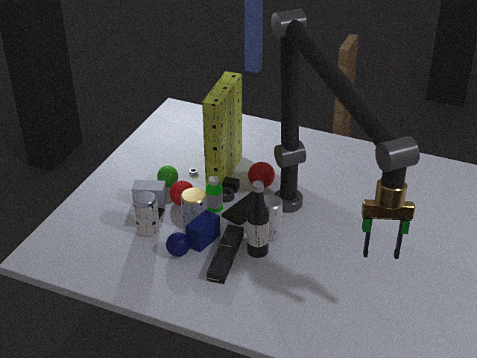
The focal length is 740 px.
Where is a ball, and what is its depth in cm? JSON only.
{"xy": [177, 244], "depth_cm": 201.2}
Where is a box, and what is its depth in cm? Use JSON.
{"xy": [225, 254], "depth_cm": 201.0}
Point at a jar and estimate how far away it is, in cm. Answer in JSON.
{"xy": [146, 213], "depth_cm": 206.8}
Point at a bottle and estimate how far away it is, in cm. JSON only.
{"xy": [214, 195], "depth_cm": 217.0}
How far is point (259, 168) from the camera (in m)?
2.261
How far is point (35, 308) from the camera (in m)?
3.068
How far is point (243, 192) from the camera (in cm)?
229.1
